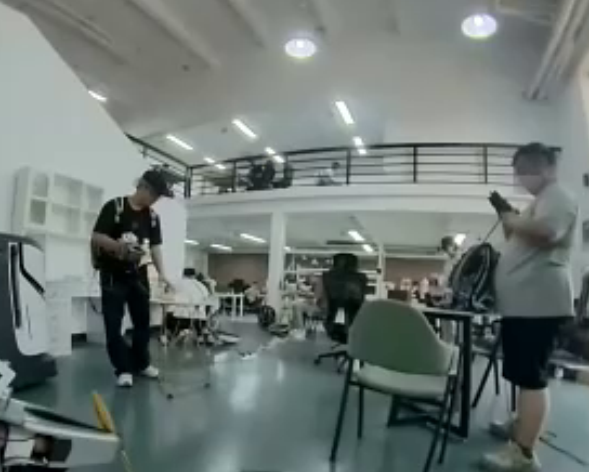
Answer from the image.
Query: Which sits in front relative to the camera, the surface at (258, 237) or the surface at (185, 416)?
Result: surface at (185, 416)
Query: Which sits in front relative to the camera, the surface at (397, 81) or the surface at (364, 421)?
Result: surface at (364, 421)
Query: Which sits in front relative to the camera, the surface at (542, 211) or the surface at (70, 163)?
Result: surface at (542, 211)
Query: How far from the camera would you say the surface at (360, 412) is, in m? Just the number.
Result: 1.61
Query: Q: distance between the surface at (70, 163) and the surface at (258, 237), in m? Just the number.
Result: 3.95
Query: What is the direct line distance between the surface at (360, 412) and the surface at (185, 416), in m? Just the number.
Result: 1.05
